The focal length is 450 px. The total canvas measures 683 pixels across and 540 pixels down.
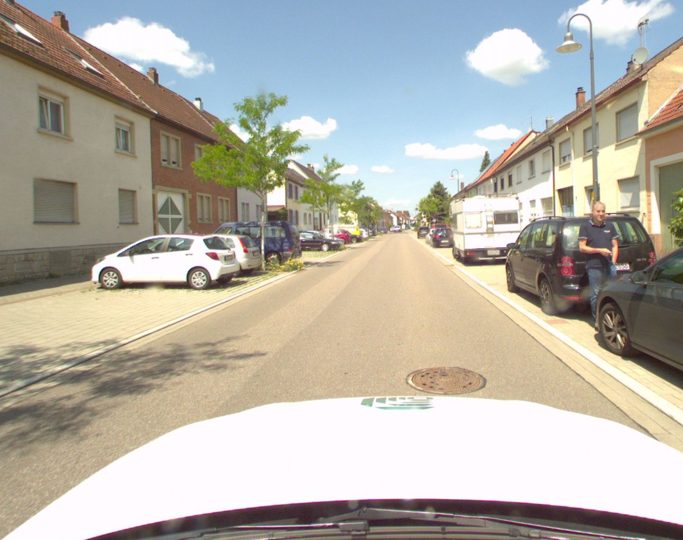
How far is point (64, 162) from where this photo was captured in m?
17.0

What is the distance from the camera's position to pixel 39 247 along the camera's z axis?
15.9 metres

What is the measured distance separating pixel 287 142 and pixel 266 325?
35.4 feet

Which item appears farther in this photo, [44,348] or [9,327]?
[9,327]

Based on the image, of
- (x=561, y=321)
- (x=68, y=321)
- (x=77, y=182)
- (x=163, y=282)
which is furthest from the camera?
(x=77, y=182)

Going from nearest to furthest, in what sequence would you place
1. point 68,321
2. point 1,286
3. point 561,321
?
point 561,321 → point 68,321 → point 1,286

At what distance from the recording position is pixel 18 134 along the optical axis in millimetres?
14998

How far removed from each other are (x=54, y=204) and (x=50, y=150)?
185 centimetres

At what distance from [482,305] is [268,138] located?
1232cm

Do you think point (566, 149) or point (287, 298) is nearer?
point (287, 298)

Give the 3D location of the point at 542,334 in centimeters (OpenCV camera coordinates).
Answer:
(288, 90, 616)

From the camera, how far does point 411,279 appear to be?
43.4 feet

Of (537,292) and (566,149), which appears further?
(566,149)

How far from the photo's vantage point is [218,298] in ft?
36.5

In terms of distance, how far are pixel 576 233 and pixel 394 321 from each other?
10.3 ft

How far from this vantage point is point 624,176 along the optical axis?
16.9m

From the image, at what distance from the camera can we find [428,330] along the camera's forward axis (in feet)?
21.8

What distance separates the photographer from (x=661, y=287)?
13.1ft

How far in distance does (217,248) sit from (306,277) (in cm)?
302

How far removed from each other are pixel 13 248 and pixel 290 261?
8.59m

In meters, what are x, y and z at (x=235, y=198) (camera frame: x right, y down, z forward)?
(-7.55, -5.21, 33.47)

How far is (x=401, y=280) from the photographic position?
13009 millimetres

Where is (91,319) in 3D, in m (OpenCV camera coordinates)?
(-4.49, 0.85, 8.88)
